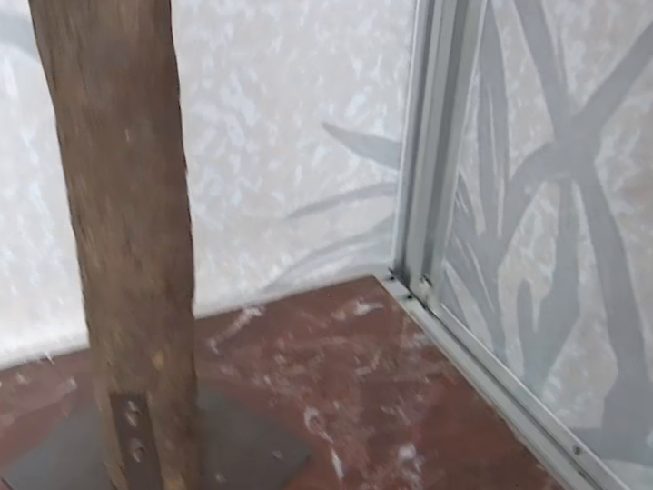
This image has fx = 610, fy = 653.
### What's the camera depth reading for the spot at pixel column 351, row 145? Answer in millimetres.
The spot at pixel column 351, row 145 sits 538mm from the camera.

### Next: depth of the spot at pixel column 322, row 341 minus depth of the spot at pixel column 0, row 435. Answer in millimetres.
The depth gap between the spot at pixel column 0, row 435 and the farther spot at pixel column 322, row 341 is 95mm.

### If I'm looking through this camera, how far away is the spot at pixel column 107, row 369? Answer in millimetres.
From the viewpoint of this photo, the spot at pixel column 107, row 369 is 295mm away.

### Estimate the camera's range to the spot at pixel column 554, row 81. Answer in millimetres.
The spot at pixel column 554, row 81 appears at a camera distance of 443mm.

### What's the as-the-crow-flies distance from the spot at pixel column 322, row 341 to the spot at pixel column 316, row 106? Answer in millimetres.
The distance from the spot at pixel column 322, row 341 to the spot at pixel column 316, row 106 is 171mm.

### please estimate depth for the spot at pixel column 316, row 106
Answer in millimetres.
The distance between the camera and the spot at pixel column 316, row 106 comes out to 511mm.

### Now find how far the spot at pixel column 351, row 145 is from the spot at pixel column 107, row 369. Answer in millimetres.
The segment joining the spot at pixel column 107, row 369 and the spot at pixel column 351, row 145 has a length of 303mm.

